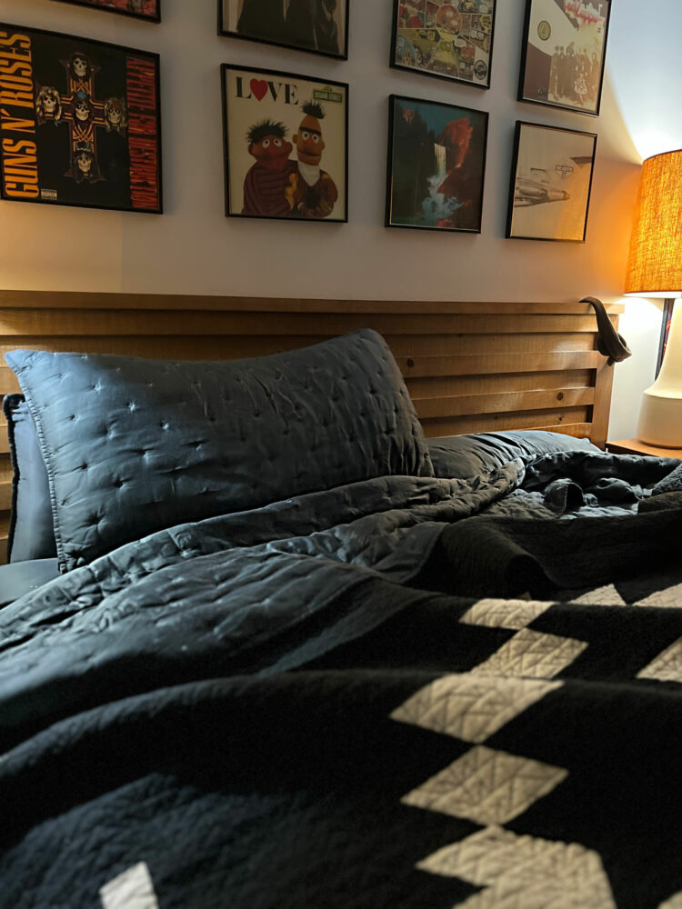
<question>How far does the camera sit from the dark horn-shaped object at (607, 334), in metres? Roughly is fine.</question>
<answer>2.42 m</answer>
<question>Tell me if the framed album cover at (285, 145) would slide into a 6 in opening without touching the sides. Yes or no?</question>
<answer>no</answer>
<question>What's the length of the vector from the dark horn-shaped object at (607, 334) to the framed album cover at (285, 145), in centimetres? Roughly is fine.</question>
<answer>107 cm</answer>
